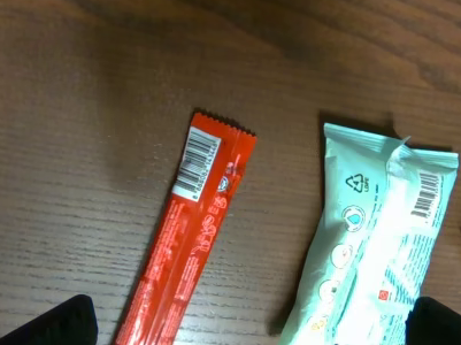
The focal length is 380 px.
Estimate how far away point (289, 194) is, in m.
0.201
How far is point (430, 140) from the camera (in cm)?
21.4
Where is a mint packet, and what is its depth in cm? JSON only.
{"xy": [373, 260], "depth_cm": 19.2}
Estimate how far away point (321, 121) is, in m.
0.198
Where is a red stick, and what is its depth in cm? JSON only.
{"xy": [184, 254], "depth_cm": 18.5}
